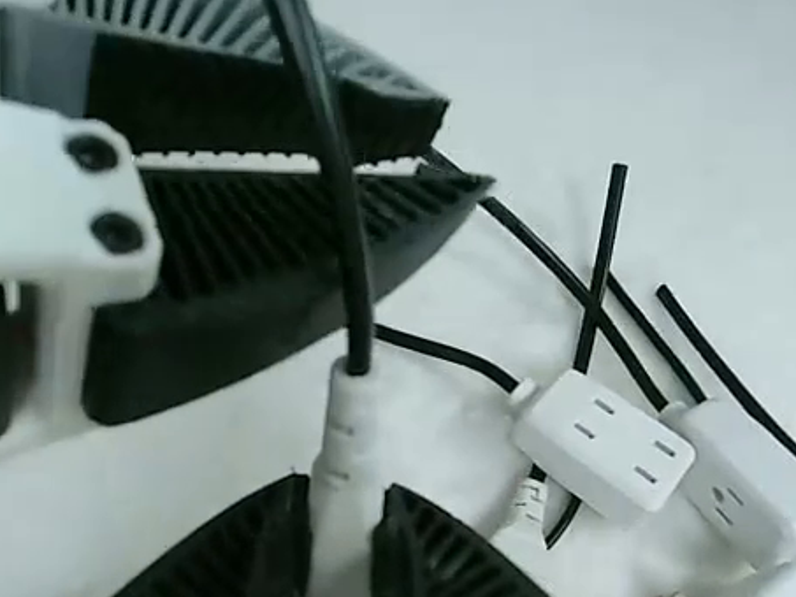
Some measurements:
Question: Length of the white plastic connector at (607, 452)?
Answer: 0.053 m

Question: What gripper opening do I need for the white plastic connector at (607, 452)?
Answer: 0.033 m

